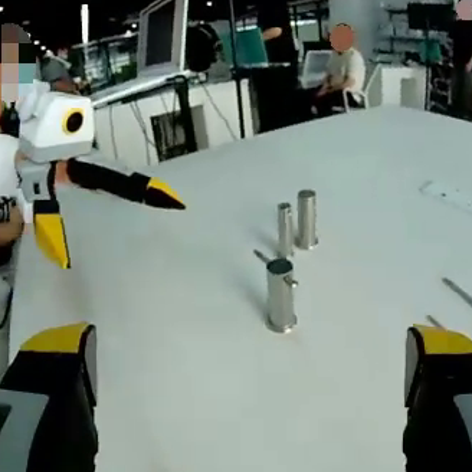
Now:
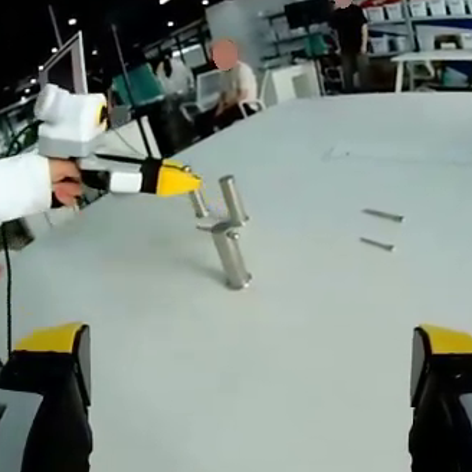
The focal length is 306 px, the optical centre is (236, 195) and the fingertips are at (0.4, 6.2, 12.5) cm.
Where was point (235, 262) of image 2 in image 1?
[284, 305]
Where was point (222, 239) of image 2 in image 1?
[276, 279]
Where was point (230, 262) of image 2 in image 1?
[280, 304]
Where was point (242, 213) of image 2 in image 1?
[312, 236]
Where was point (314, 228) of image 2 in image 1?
[383, 281]
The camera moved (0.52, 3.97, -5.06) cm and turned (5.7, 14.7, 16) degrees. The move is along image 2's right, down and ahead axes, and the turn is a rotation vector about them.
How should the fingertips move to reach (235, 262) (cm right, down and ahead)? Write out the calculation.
Match in image 1: (284, 305)
Lens distortion: small
Corrected for the turn = (284, 305) rotated by (-5.7, -14.7, -16) degrees = (240, 331)
Disparity in y = 331 - 262 = 69 px
Pixels from centre = 331 - 195 = 136 px
Depth = (focal length * move down - pixels from centre * move ahead) / disparity = (306 * 3.97 - 136 * (-5.06)) / 69 = (1214.82 - (-688.16)) / 69 = 1902.98 / 69 = 27.6 cm
Right of the camera ~ -0.1 cm
Down from the camera ~ 6.2 cm
From the fingertips = (right, down, depth) - fingertips = (-0.1, 6.2, 27.6) - (0.4, 6.2, 12.5) = (-0.5, 0.0, 15.1) cm
Would the fingertips close on that exact spot? no
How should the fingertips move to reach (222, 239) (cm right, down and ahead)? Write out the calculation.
Match in image 1: (276, 279)
Lens distortion: small
Corrected for the turn = (276, 279) rotated by (-5.7, -14.7, -16) degrees = (225, 308)
Disparity in y = 308 - 239 = 69 px
Pixels from centre = 308 - 195 = 113 px
Depth = (focal length * move down - pixels from centre * move ahead) / disparity = (306 * 3.97 - 113 * (-5.06)) / 69 = (1214.82 - (-571.78)) / 69 = 1786.6 / 69 = 25.9 cm
Right of the camera = (x - centre x) * depth / focal length = (222 - 236) * 25.9 / 306 = -1.2 cm
Down from the camera = (y - centre y) * depth / focal length = (239 - 195) * 25.9 / 306 = 3.7 cm
From the fingertips = (right, down, depth) - fingertips = (-1.2, 3.7, 25.9) - (0.4, 6.2, 12.5) = (-1.6, -2.5, 13.4) cm
Would the fingertips close on that exact spot? no
